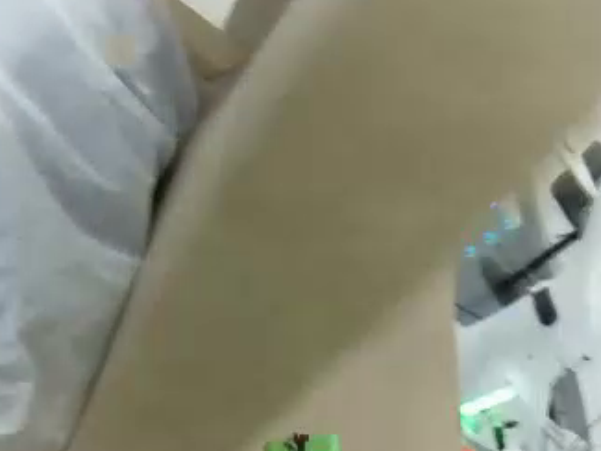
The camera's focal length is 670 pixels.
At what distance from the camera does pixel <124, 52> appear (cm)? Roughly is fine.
33 centimetres
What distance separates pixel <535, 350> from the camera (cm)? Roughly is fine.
78 centimetres
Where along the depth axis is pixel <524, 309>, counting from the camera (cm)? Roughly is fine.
79 centimetres
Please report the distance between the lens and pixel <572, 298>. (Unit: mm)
751 millimetres
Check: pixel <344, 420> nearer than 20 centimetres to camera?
no
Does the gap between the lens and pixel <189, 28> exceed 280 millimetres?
yes
